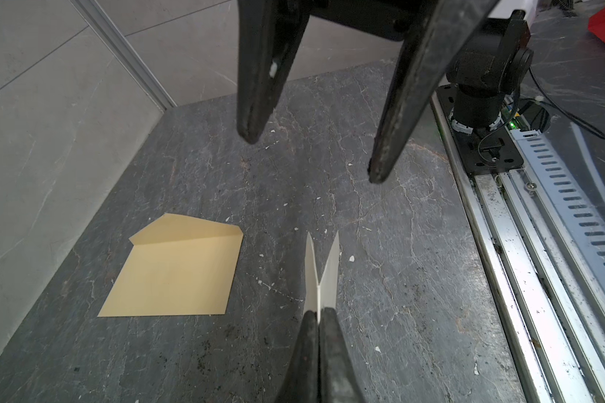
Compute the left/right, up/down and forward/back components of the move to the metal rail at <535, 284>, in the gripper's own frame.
The gripper should go 22.8 cm to the right, 11.4 cm down and 12.3 cm forward.
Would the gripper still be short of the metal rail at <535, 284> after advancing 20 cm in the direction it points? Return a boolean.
false
